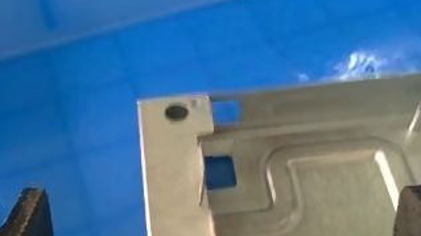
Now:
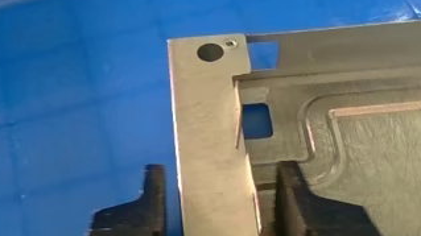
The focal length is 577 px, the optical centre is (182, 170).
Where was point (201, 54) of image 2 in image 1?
[168, 115]
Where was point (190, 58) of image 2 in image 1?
[158, 119]
